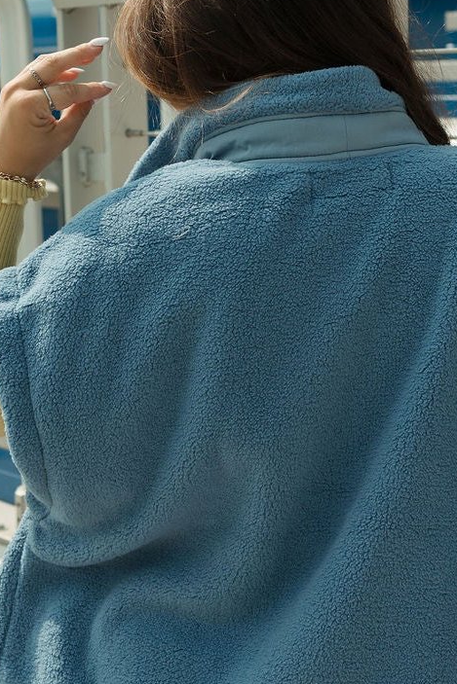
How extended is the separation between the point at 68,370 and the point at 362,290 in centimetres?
17

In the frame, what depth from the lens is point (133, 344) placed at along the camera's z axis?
673 mm

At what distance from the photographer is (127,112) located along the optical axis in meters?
1.27

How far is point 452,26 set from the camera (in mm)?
2269

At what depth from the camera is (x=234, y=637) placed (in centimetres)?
70

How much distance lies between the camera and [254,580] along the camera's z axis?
2.27ft

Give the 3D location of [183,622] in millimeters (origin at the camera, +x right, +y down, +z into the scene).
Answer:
(-26, 163, 714)

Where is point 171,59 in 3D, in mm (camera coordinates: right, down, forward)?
(-33, -165, 722)

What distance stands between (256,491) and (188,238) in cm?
14

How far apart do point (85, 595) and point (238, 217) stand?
258mm

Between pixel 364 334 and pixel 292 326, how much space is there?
40mm

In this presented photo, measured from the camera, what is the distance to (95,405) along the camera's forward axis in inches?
26.9

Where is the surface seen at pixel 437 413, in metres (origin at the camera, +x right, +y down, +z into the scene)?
(0.11, 0.04, 0.66)

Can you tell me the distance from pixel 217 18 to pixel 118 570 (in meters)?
0.33

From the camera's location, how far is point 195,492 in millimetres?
682

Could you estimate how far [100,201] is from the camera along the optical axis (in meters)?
0.71

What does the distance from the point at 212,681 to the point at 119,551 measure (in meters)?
0.09

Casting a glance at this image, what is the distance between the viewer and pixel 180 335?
671 mm
